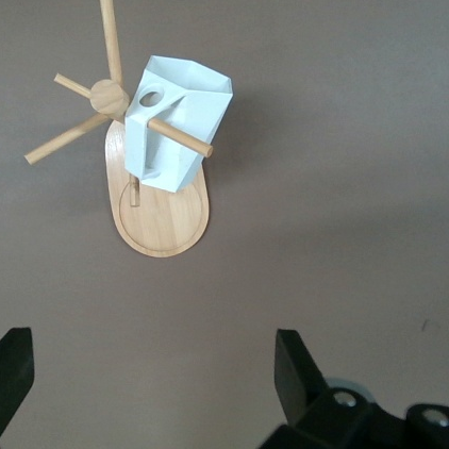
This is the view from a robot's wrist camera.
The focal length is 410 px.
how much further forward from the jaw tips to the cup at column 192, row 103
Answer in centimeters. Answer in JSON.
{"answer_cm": 15.9}
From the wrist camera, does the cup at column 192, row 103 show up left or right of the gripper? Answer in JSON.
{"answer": "right"}
